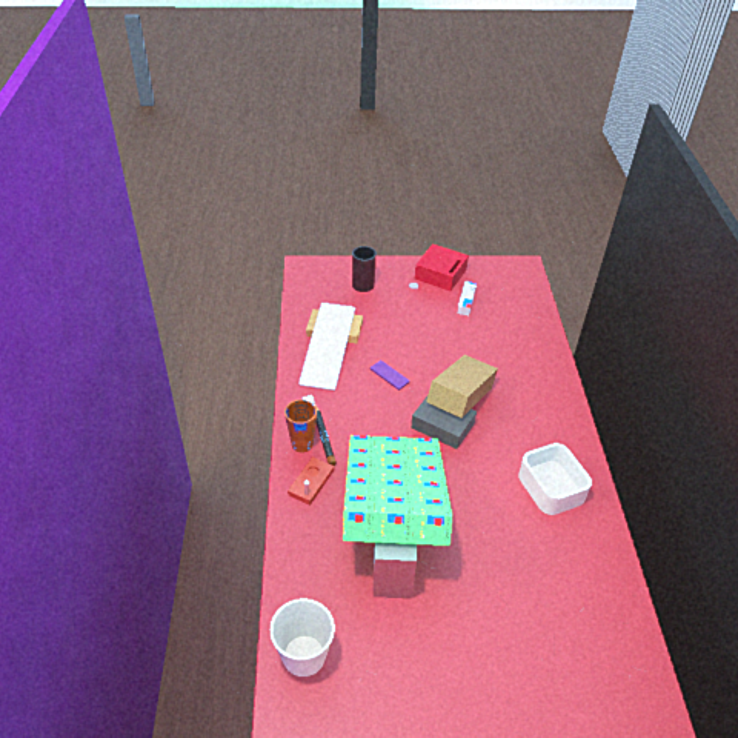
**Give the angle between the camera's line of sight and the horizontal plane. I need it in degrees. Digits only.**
45

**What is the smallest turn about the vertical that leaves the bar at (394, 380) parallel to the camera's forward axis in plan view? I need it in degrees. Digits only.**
47

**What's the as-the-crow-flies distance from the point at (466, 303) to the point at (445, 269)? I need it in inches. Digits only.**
3.8

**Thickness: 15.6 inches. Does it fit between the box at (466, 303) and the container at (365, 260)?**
No

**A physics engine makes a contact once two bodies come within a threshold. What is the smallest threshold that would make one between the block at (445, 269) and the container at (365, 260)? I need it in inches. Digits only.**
3.4

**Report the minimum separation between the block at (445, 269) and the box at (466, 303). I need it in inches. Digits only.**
0.8

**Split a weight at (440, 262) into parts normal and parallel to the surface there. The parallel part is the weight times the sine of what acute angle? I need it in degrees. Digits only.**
0

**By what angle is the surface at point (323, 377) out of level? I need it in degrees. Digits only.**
8

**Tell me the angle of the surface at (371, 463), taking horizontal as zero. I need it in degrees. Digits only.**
27

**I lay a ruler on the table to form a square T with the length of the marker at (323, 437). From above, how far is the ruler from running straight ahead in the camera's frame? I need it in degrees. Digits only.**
75

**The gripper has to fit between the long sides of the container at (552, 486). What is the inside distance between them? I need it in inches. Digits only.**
2.8

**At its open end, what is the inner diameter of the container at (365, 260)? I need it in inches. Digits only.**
1.7

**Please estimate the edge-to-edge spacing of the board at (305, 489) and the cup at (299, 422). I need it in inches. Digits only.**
0.8

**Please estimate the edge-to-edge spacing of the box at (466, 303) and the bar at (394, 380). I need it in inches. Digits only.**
8.3

